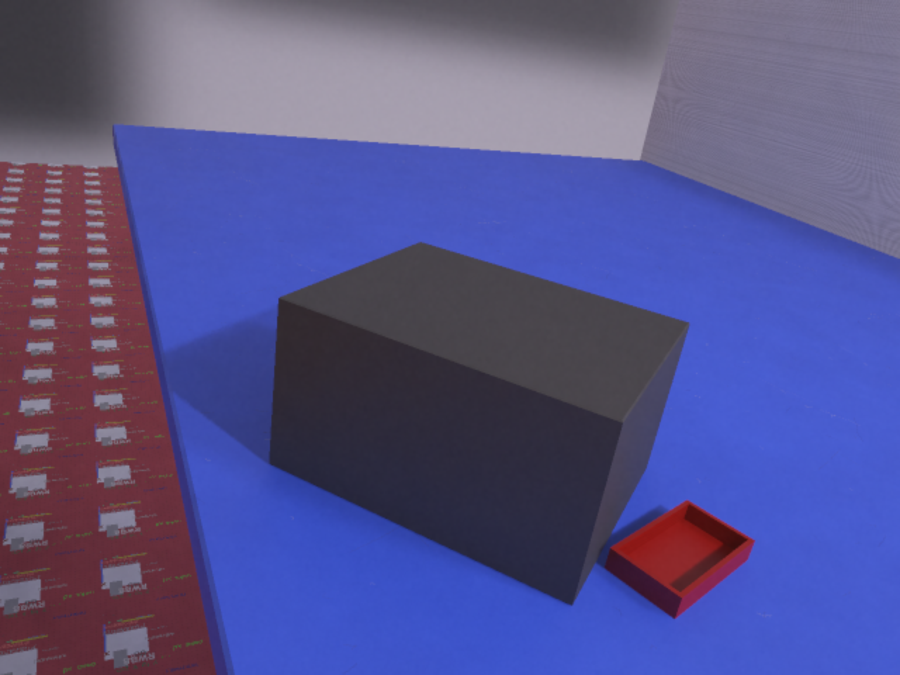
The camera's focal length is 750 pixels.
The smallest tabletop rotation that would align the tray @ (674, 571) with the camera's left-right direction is 43 deg.
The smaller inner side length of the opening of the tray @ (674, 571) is 3.4 cm.
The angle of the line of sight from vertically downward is 66 deg.
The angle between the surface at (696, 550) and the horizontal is 0 deg.
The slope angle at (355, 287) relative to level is 0 deg.
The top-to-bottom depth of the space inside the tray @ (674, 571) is 1.0 cm.
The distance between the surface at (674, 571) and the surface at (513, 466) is 10.3 cm.
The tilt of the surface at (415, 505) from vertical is 0 deg.
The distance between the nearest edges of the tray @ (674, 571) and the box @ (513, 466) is 0.4 cm.
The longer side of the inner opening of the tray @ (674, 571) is 6.4 cm.
